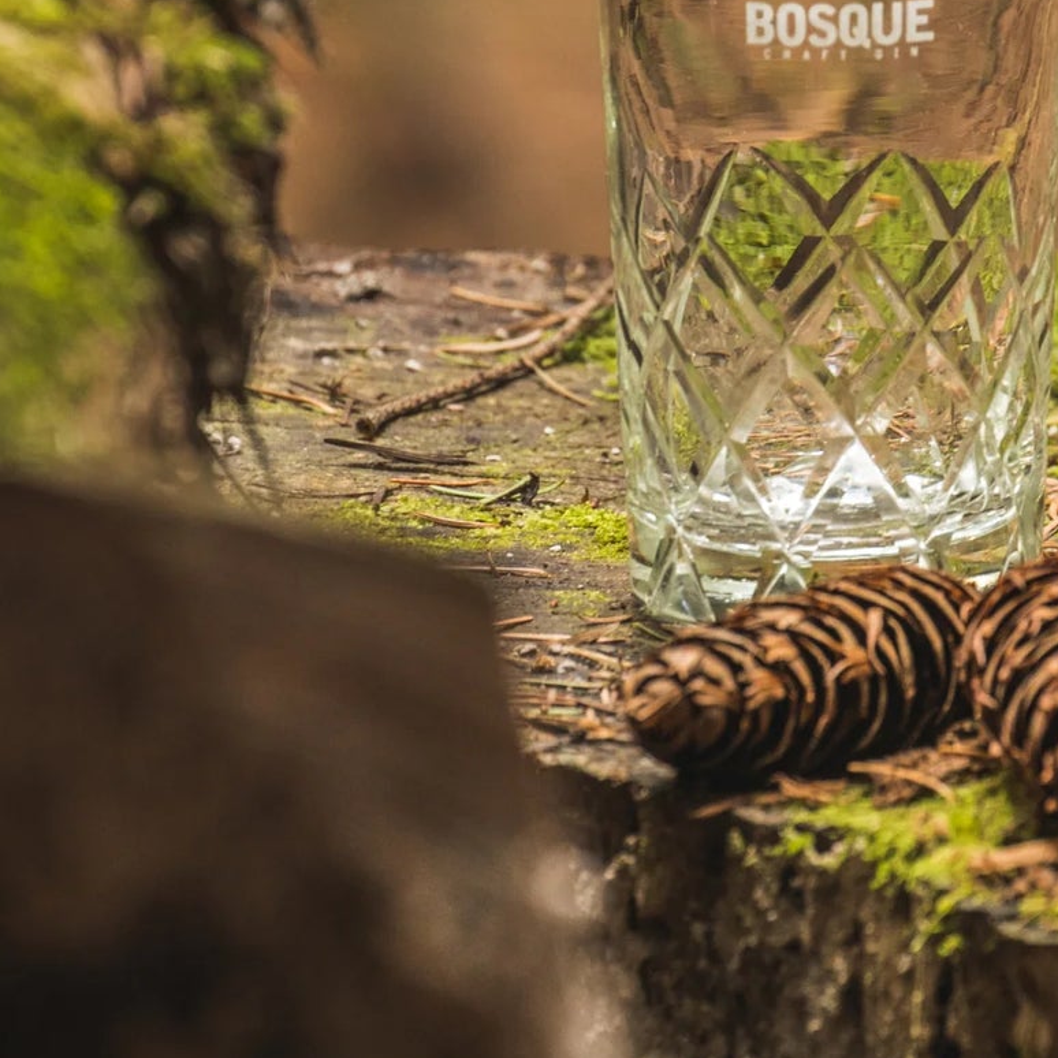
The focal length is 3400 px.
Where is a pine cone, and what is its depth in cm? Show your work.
Pixel: (805, 674)
Opposite edges: (633, 726), (958, 633)
Size in the image = sqrt((958 - 633)^2 + (726 - 633)^2) = 338 px
Physical size ≈ 5.4 cm
Distance from the camera = focal length * physical size / size in the image = 3400 * 5.4 / 338 = 54.3 cm
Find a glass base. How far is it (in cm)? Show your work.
Pixel: (789, 565)
Opposite edges: (636, 574), (1039, 533)
Size in the image = sqrt((1039 - 636)^2 + (574 - 533)^2) = 405 px
Physical size ≈ 6.9 cm
Distance from the camera = focal length * physical size / size in the image = 3400 * 6.9 / 405 = 57.9 cm
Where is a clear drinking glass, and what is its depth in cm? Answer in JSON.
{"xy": [833, 152], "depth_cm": 56.2}
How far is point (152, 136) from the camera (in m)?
0.48
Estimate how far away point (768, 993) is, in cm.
53.9
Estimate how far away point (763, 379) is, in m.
0.57
